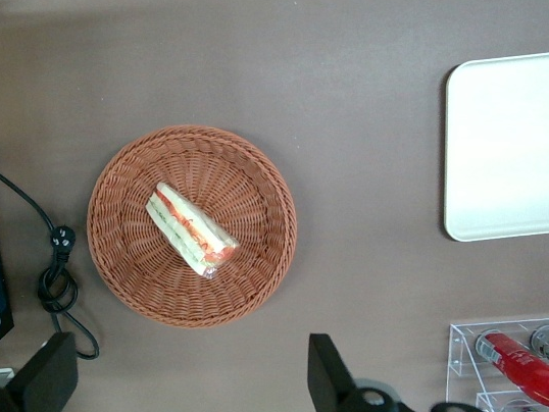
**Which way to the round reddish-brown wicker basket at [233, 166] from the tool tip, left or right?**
right

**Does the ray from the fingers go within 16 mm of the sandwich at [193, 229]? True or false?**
False.

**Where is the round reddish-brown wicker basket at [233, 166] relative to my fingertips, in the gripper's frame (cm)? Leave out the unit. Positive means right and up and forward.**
(2.6, 4.9, 42.2)

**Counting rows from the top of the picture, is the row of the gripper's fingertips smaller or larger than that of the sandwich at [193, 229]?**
Larger.

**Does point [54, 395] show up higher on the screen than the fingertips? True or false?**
False.

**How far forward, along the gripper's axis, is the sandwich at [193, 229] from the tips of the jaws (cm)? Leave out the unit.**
34.1

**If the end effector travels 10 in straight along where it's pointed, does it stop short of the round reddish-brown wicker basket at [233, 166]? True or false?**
True.

